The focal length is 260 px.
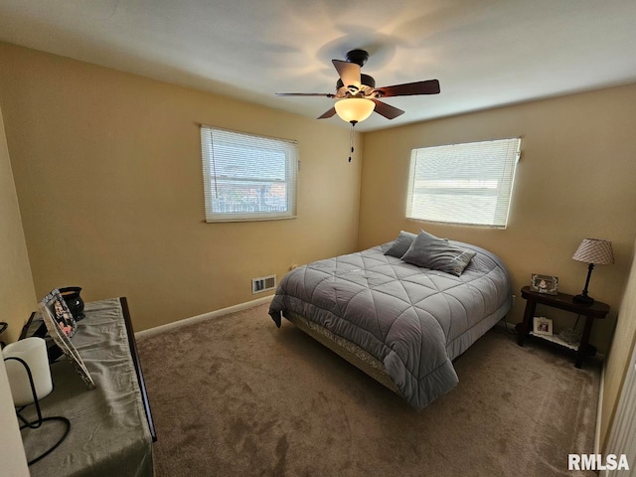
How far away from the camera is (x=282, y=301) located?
254cm

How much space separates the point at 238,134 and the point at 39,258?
200 centimetres

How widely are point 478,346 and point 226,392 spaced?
2.34 m

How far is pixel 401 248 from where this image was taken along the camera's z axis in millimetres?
3193

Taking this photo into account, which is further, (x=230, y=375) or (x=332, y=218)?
(x=332, y=218)

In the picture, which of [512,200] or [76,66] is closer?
[76,66]

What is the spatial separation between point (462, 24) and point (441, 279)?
186cm

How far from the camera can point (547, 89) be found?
230cm

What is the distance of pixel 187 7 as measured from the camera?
4.53ft

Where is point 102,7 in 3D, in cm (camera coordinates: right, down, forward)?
(-116, -125, 139)

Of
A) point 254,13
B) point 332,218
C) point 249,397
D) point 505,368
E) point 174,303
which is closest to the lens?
point 254,13

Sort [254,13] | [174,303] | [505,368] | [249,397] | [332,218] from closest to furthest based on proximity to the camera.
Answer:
[254,13]
[249,397]
[505,368]
[174,303]
[332,218]

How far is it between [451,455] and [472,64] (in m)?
2.58

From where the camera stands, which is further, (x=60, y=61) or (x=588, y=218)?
(x=588, y=218)

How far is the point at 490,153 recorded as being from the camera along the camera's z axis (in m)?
2.90

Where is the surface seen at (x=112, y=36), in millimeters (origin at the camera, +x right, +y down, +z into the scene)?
(-1321, -1302, 1664)

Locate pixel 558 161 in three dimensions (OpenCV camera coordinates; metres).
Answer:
(2.33, -0.74, 2.49)

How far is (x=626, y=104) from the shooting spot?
7.06 feet

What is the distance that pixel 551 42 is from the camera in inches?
62.8

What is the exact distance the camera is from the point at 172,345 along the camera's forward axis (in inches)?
95.3

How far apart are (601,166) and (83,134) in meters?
4.38

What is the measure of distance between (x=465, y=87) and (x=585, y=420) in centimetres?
267

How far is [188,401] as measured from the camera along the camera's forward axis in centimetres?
180
